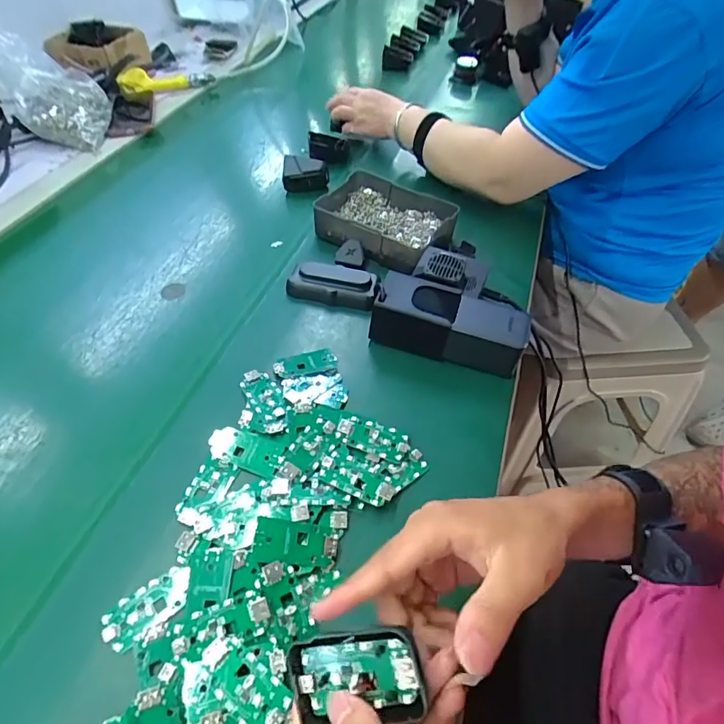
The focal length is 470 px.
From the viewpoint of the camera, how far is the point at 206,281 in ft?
1.908

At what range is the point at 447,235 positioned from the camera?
0.627m

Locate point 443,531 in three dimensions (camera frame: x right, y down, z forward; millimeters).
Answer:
(45, 93, 260)

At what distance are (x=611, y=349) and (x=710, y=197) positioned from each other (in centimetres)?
28.0

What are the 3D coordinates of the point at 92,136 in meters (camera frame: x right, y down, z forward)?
(-0.459, -0.383, 0.804)

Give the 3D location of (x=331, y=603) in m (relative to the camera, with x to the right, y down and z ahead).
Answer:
(-0.016, 0.127, 0.249)

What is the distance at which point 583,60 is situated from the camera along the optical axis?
1.879 feet

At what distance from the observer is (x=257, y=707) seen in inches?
11.56

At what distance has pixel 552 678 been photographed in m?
0.436

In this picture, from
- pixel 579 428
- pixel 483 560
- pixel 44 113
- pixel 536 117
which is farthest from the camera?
pixel 579 428

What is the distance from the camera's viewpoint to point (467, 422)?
45.3 cm

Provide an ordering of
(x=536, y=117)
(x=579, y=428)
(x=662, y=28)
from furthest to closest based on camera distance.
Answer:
1. (x=579, y=428)
2. (x=536, y=117)
3. (x=662, y=28)

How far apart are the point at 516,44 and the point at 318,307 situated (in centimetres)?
61.7

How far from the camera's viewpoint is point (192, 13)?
1.234 meters

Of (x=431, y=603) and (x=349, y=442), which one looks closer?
(x=431, y=603)

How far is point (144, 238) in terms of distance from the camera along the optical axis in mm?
966

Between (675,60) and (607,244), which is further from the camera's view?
(607,244)

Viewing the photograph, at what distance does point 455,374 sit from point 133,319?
368 millimetres

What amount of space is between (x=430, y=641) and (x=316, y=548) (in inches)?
4.92

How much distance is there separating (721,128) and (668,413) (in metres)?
0.537

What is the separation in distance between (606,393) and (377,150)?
0.591 metres

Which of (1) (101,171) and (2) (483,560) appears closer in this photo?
(2) (483,560)

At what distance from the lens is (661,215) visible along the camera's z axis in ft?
2.171
